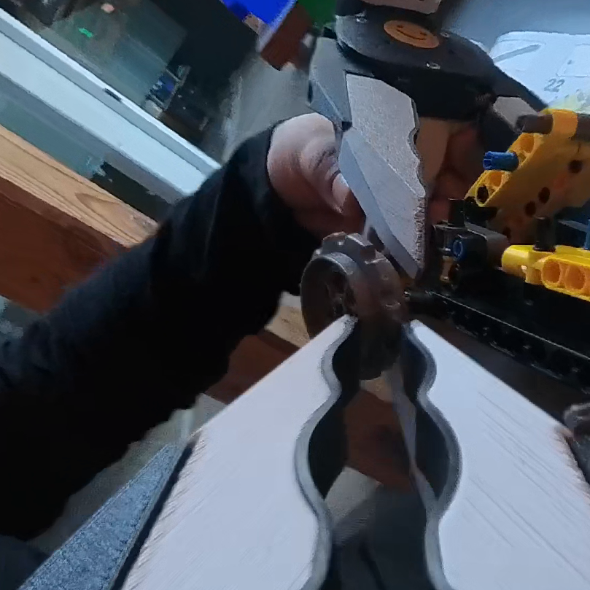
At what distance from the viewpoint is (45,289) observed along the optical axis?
99.8cm

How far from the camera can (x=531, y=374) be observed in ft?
0.716

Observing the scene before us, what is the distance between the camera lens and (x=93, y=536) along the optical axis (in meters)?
0.079

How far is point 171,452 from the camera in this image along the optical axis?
9.4 cm

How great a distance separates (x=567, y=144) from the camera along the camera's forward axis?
15.7cm

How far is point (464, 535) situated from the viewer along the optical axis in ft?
0.236

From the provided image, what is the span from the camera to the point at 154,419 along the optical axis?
1.417ft
